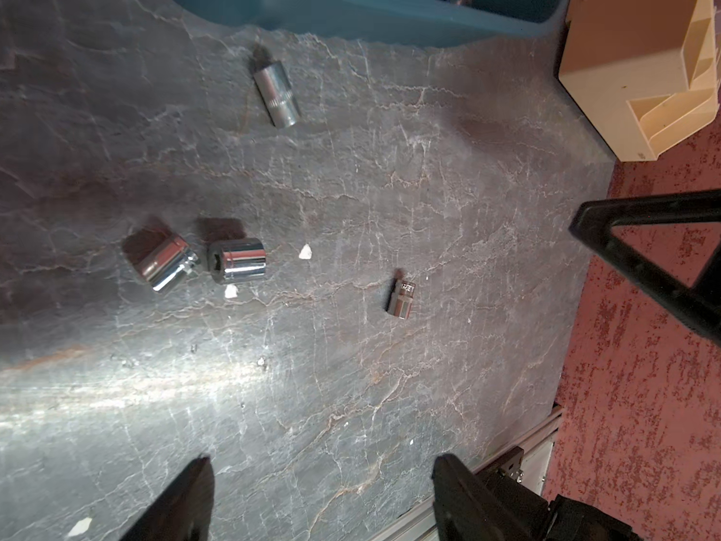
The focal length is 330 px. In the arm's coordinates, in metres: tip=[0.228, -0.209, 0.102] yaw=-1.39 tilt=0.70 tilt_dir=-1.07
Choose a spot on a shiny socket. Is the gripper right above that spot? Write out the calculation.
Shiny socket: pixel (235, 256)
Spot straight below the gripper: (208, 356)
Gap right in the picture: about 0.010 m
Gap up in the picture: about 0.048 m
Picture right, in the arm's axes = (cos(yaw), sin(yaw)) = (cos(-1.39), sin(-1.39)) = (0.180, -0.984)
Picture up, in the arm's axes = (-sin(yaw), cos(yaw)) = (0.984, 0.180)
Move = gap right * picture right + gap up * picture up = 0.010 * (0.180, -0.984) + 0.048 * (0.984, 0.180) = (0.049, -0.001) m
Target = tip + move = (0.228, -0.209) + (0.049, -0.001) = (0.277, -0.210) m
Distance to move = sqrt(0.049^2 + (-0.001)^2) = 0.049 m
Lined up (within 0.02 m)? 0.049 >= 0.02, so no
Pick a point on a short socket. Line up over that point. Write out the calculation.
Short socket: pixel (164, 268)
Spot straight below the gripper: (208, 356)
Gap right in the picture: about -0.018 m
Gap up in the picture: about 0.047 m
Picture right, in the arm's axes = (cos(yaw), sin(yaw)) = (cos(-1.39), sin(-1.39)) = (0.180, -0.984)
Picture up, in the arm's axes = (-sin(yaw), cos(yaw)) = (0.984, 0.180)
Move = gap right * picture right + gap up * picture up = -0.018 * (0.180, -0.984) + 0.047 * (0.984, 0.180) = (0.043, 0.026) m
Target = tip + move = (0.228, -0.209) + (0.043, 0.026) = (0.271, -0.183) m
Distance to move = sqrt(0.043^2 + 0.026^2) = 0.050 m
Lined up already (within 0.02 m)? 0.050 >= 0.02, so no
